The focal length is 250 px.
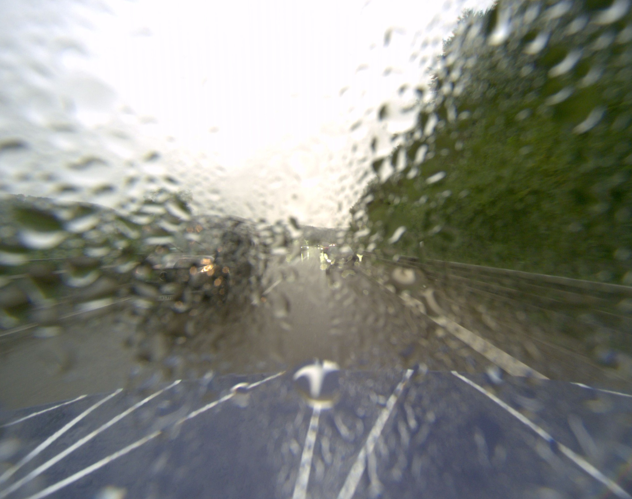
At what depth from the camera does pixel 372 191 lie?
2507 inches

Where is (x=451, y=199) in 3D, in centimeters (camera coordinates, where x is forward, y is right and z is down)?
(1073, 602, -220)

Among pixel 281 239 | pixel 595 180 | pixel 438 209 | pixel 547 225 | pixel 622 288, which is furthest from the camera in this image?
pixel 281 239

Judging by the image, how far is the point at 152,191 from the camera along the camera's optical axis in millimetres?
20492

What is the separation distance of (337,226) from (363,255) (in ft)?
26.5

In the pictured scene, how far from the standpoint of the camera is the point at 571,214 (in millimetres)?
5504

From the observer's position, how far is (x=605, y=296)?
476 cm

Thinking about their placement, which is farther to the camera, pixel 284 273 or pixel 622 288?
pixel 284 273

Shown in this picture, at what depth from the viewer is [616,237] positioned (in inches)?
200

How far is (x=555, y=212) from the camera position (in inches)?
237

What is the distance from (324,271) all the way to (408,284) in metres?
6.08

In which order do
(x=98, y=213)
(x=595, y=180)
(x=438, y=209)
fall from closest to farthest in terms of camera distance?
(x=595, y=180) → (x=438, y=209) → (x=98, y=213)

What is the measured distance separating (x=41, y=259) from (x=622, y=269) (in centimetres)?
2030

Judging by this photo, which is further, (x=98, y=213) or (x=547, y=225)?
(x=98, y=213)

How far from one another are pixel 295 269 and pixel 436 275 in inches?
399

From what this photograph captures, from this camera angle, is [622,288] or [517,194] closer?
[622,288]

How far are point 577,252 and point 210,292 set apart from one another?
28.2 ft

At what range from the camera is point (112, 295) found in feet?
27.6

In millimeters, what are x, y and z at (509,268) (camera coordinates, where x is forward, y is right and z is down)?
(7559, 6102, 615)

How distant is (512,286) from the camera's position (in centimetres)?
452

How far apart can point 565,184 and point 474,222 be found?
323 centimetres

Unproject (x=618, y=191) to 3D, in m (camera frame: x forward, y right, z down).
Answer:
(4.65, 6.05, -1.16)

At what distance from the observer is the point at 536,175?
23.0ft
